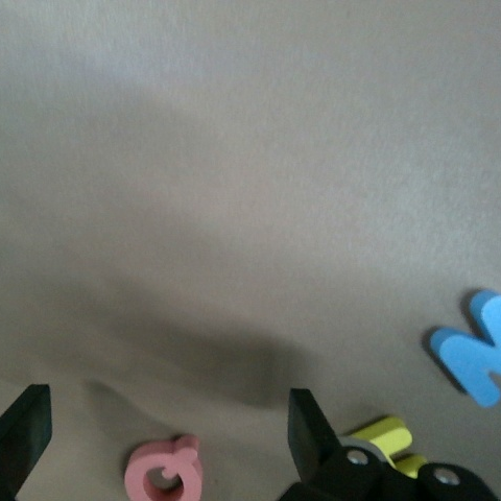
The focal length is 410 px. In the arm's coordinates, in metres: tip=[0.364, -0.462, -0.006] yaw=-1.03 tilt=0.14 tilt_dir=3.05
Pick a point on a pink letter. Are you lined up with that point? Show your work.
Pink letter: at (163, 473)
Where the gripper would land: (171, 405)
Error right in the image: about -0.003 m
Error up in the image: about -0.026 m
Image right, in the arm's axes = (cos(yaw), sin(yaw)) = (cos(-1.03), sin(-1.03)) = (0.515, -0.857)
Image up, in the arm's axes = (-sin(yaw), cos(yaw)) = (0.857, 0.515)
Move = error right * image right + error up * image up = -0.003 * (0.515, -0.857) + (-0.026) * (0.857, 0.515) = (-0.024, -0.011) m
Goal = tip + move = (0.364, -0.462) + (-0.024, -0.011) = (0.340, -0.473) m
Distance to move = sqrt((-0.024)^2 + (-0.011)^2) = 0.026 m
Lined up (within 0.02 m)? 0.026 >= 0.02, so no
